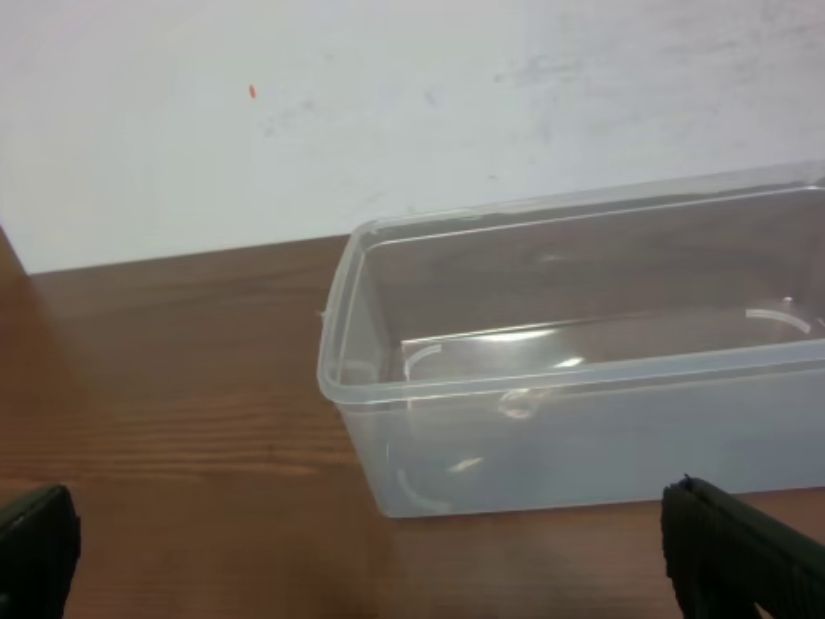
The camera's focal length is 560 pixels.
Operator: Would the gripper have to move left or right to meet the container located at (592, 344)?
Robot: Right.
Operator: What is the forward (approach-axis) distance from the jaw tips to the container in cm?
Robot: The container: 27 centimeters.
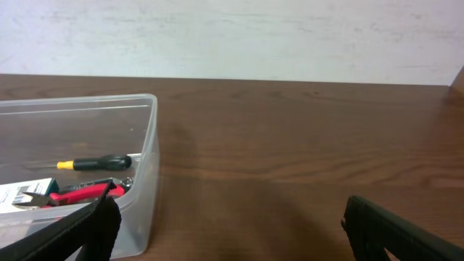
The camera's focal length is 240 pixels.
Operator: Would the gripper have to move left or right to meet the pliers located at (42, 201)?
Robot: Left.
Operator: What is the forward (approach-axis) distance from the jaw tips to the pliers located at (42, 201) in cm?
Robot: The pliers located at (42, 201): 12 centimeters.
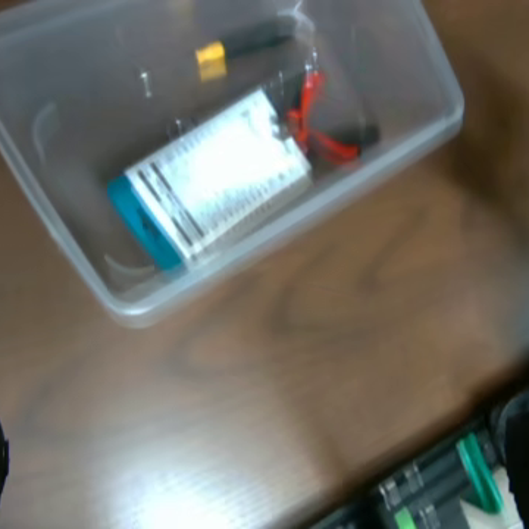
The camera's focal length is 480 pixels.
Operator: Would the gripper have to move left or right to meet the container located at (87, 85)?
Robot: Left.
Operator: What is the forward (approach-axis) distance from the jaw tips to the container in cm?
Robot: The container: 34 centimeters.
